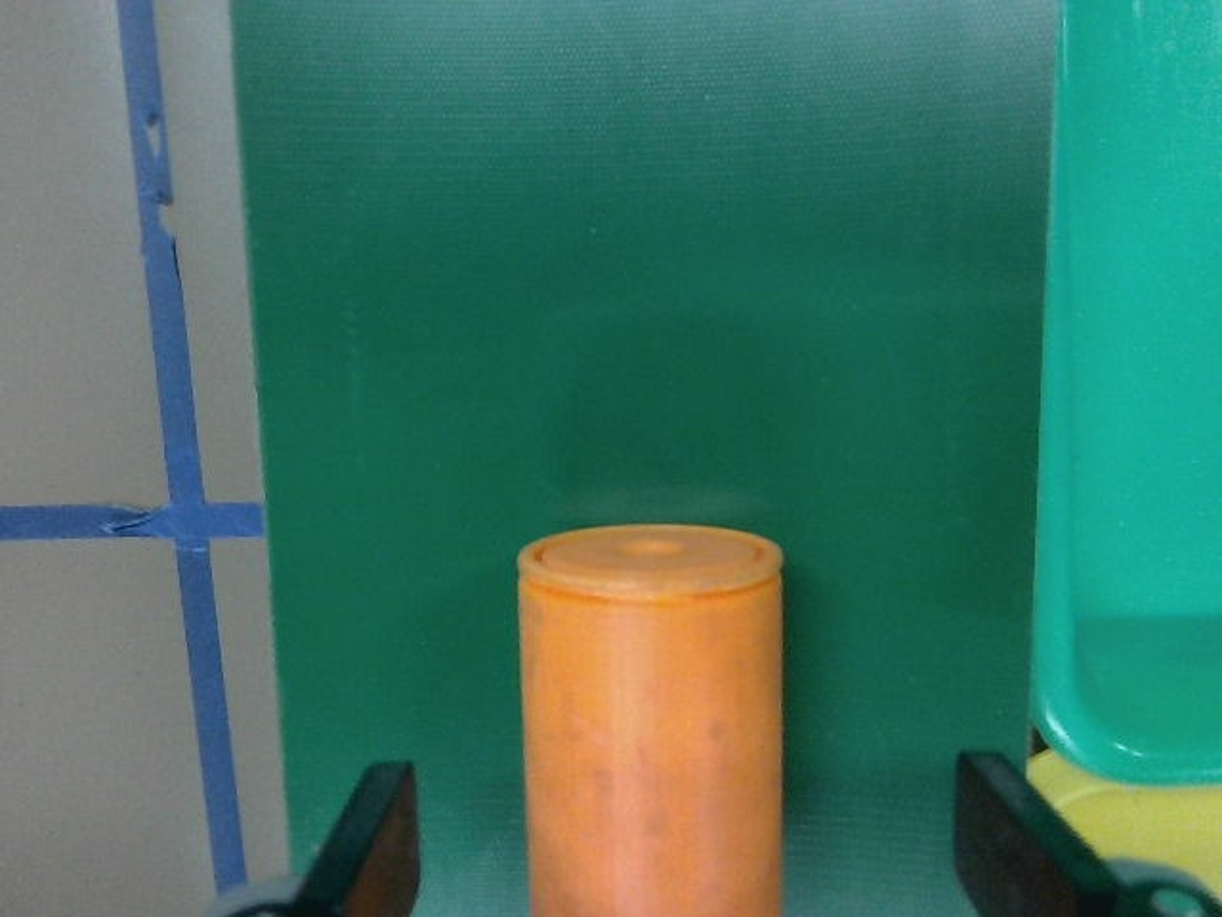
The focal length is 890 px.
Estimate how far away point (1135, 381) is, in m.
0.22
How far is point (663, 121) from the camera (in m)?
0.16
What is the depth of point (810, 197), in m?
0.16
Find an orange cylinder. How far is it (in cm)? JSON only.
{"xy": [652, 621], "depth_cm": 13.2}
